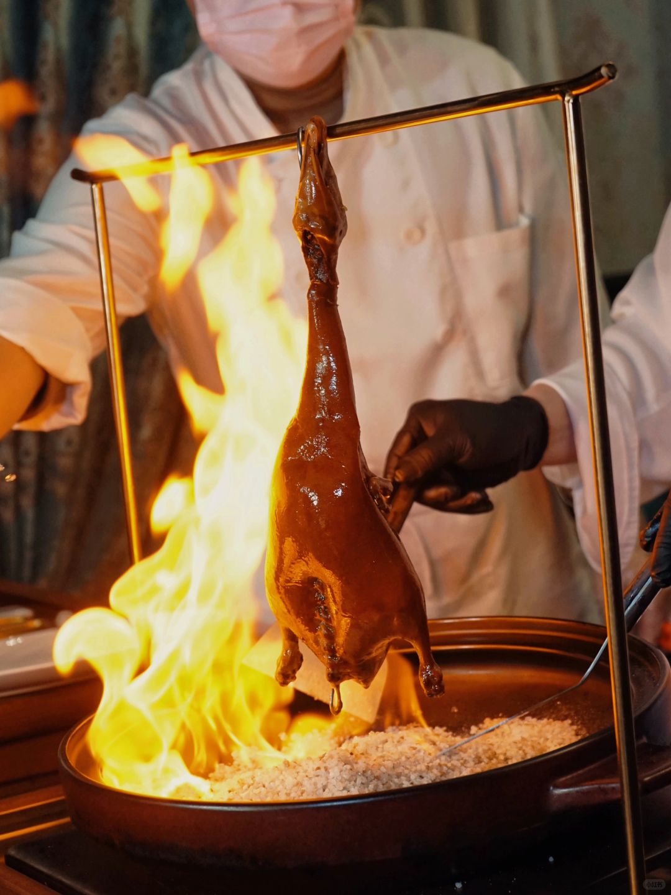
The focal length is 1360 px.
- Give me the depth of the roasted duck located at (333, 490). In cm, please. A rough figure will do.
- Roughly 107 centimeters.
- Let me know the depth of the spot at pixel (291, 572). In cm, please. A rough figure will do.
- 110 centimeters from the camera.
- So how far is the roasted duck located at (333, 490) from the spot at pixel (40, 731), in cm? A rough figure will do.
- Around 44 centimeters.
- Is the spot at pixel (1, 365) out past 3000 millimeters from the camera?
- no
